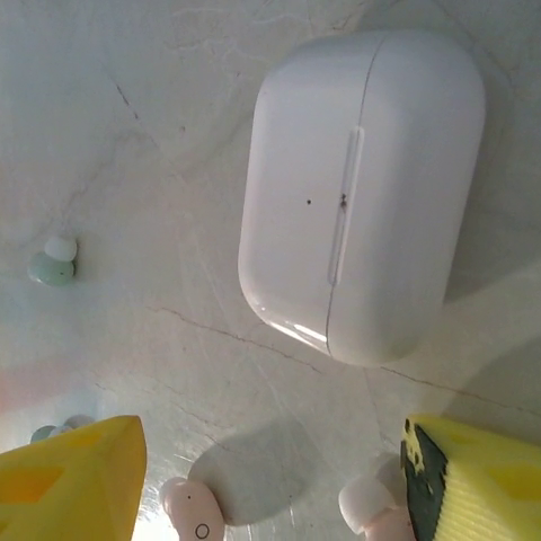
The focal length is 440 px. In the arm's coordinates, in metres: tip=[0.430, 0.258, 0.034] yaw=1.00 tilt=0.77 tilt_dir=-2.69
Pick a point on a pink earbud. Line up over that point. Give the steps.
Pink earbud: at (188, 502)
Spot straight below the gripper: (325, 408)
Gap right in the image ≈ -0.044 m
Gap up in the image ≈ -0.038 m
Image right, in the arm's axes = (cos(yaw), sin(yaw)) = (cos(1.00), sin(1.00)) = (0.540, 0.841)
Image up, in the arm's axes = (-sin(yaw), cos(yaw)) = (-0.841, 0.540)
Move = gap right * image right + gap up * image up = -0.044 * (0.540, 0.841) + (-0.038) * (-0.841, 0.540) = (0.008, -0.058) m
New position = tip + move = (0.430, 0.258) + (0.008, -0.058) = (0.438, 0.200) m
Distance to move = sqrt(0.008^2 + (-0.058)^2) = 0.059 m
Lined up already (within 0.02 m)? 0.059 >= 0.02, so no
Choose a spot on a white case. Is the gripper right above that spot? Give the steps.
White case: at (369, 118)
Spot straight below the gripper: (325, 408)
Gap right in the image ≈ 0.024 m
Gap up in the image ≈ 0.061 m
Image right, in the arm's axes = (cos(yaw), sin(yaw)) = (cos(1.00), sin(1.00)) = (0.540, 0.841)
Image up, in the arm's axes = (-sin(yaw), cos(yaw)) = (-0.841, 0.540)
Move = gap right * image right + gap up * image up = 0.024 * (0.540, 0.841) + 0.061 * (-0.841, 0.540) = (-0.038, 0.053) m
New position = tip + move = (0.430, 0.258) + (-0.038, 0.053) = (0.392, 0.311) m
Distance to move = sqrt((-0.038)^2 + 0.053^2) = 0.065 m
Lined up (within 0.02 m)? 0.065 >= 0.02, so no
